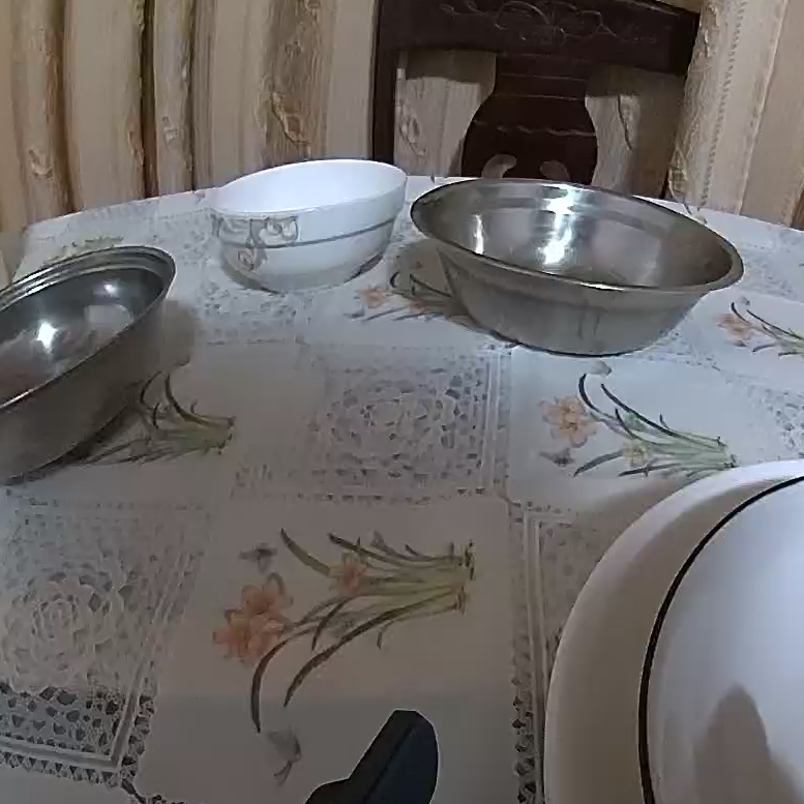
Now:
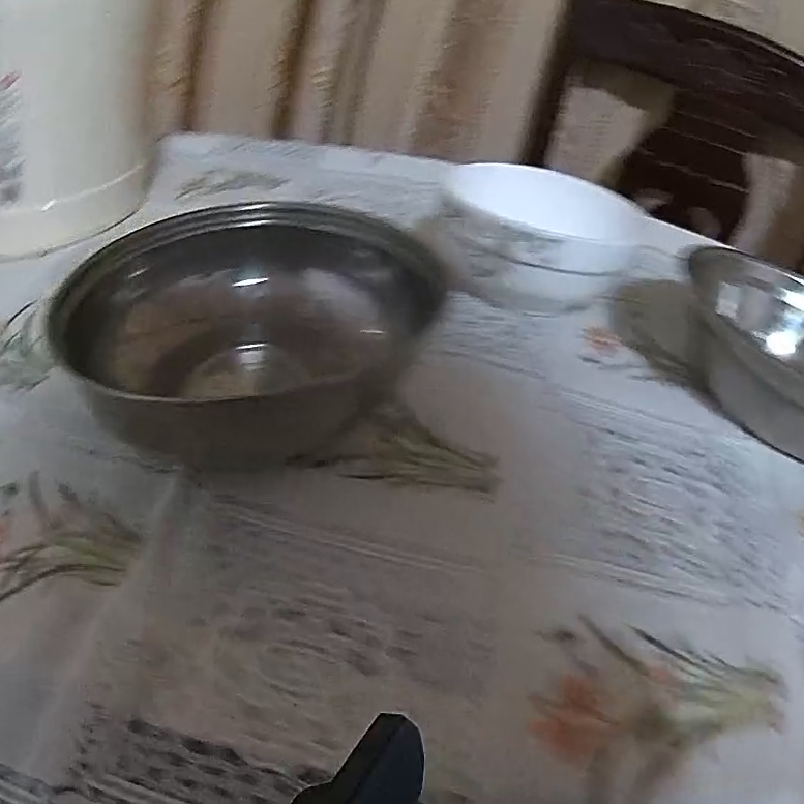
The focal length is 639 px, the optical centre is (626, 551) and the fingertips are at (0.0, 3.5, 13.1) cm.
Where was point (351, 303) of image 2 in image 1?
[114, 324]
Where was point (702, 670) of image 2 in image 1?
[390, 563]
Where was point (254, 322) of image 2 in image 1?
[56, 364]
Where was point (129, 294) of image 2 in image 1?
out of view
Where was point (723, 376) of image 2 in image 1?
[468, 293]
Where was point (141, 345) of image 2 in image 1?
out of view
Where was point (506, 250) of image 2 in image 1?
[257, 240]
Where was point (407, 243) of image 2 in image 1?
[149, 261]
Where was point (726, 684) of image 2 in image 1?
[413, 573]
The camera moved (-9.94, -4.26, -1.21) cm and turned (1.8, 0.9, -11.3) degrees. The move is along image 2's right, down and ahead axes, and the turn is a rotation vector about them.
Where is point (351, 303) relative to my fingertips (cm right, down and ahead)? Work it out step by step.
Match in image 1: (114, 324)
Lens distortion: too large to triangulate
Depth by eye ≈ 22.6 cm
Right of the camera ≈ -11.1 cm
Down from the camera ≈ -10.0 cm
From the fingertips = (right, down, depth) - fingertips = (-11.1, -10.0, 22.6) - (0.0, 3.5, 13.1) = (-11.1, -13.5, 9.5) cm
If I closed now, would that point be between the fingertips? no
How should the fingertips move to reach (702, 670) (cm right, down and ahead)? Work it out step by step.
Match in image 1: (390, 563)
Lens distortion: small
With the camera's turn undone = (390, 563) rotated by (-1.8, -0.9, 11.3) degrees = (379, 535)
Disparity in x = 379 - 702 = -323 px
Pixels from centre = 379 - 626 = -247 px
Depth = (focal length × move right - pixels from centre × move ahead) / disparity = (639 × (-9.94) - (-247) × (-1.21)) / (-323) = (-6351.66 - 298.87) / (-323) = -6650.53 / (-323) = 20.6 cm
Right of the camera = (x - centre x) × depth / focal length = (702 - 626) × 20.6 / 639 = 2.5 cm
Down from the camera = (y - centre y) × depth / focal length = (670 - 551) × 20.6 / 639 = 3.8 cm
From the fingertips = (right, down, depth) - fingertips = (2.5, 3.8, 20.6) - (0.0, 3.5, 13.1) = (2.5, 0.3, 7.5) cm
If I closed now, would that point be between the fingertips? no
